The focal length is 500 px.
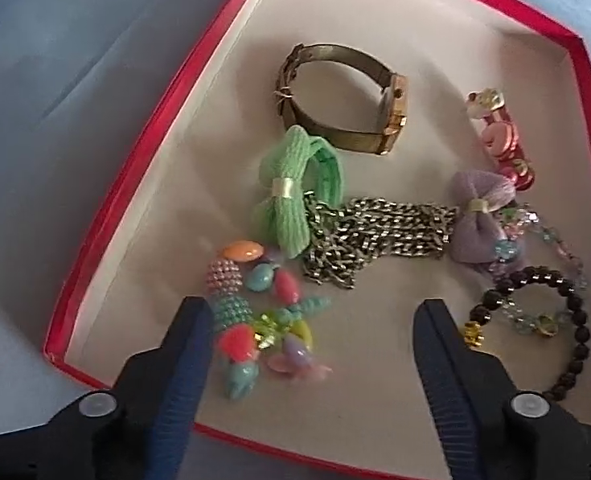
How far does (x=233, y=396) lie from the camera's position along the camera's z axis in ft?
0.49

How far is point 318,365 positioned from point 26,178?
0.12 meters

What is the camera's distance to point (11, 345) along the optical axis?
0.14 metres

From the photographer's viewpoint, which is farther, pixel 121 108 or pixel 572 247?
pixel 572 247

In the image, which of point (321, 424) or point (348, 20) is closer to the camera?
point (321, 424)

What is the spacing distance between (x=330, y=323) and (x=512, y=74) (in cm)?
20.4

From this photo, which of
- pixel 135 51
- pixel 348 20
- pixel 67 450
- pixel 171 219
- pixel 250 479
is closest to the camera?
pixel 67 450

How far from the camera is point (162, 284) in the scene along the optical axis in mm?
162

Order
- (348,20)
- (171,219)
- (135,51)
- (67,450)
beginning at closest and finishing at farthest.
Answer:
(67,450) → (171,219) → (135,51) → (348,20)

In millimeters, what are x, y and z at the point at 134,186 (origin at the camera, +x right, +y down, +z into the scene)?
(-53, -17, 157)

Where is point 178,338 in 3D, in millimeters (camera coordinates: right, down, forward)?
(-25, 21, 102)

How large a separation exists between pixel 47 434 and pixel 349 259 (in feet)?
0.43

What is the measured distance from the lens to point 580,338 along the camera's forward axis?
0.19 m

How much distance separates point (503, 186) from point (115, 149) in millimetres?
165

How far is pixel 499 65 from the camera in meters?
0.27

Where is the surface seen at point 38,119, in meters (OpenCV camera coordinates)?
(-0.104, -0.046, 0.176)

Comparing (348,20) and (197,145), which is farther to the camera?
(348,20)

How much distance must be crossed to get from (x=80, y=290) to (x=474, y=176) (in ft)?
0.56

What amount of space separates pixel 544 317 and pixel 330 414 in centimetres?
10.4

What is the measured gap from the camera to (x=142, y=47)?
0.21m

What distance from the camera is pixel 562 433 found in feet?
0.22

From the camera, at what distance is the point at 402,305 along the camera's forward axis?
7.25 inches

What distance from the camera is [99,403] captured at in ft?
0.26
